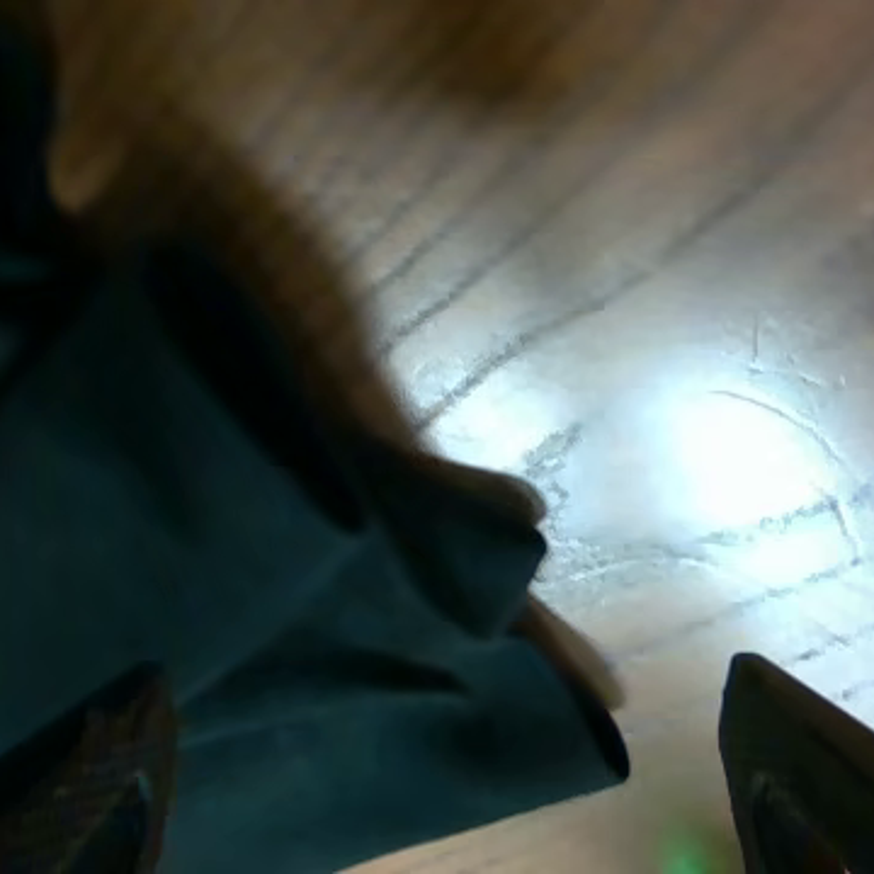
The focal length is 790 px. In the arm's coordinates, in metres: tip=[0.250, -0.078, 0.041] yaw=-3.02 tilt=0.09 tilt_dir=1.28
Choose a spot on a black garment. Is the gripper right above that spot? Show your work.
Black garment: pixel (20, 486)
Spot straight below the gripper: (453, 490)
Offset right in the picture ≈ -0.063 m
Offset up in the picture ≈ 0.014 m
Picture right, in the arm's axes = (cos(yaw), sin(yaw)) = (cos(-3.02), sin(-3.02)) = (-0.993, -0.121)
Picture up, in the arm's axes = (-sin(yaw), cos(yaw)) = (0.121, -0.993)
Move = offset right × picture right + offset up × picture up = -0.063 × (-0.993, -0.121) + 0.014 × (0.121, -0.993) = (0.064, -0.006) m
New position = tip + move = (0.250, -0.078) + (0.064, -0.006) = (0.314, -0.084) m
Length of the move = √(0.064² + (-0.006)²) = 0.064 m
Lined up (within 0.02 m)? 0.064 ≥ 0.02, so no
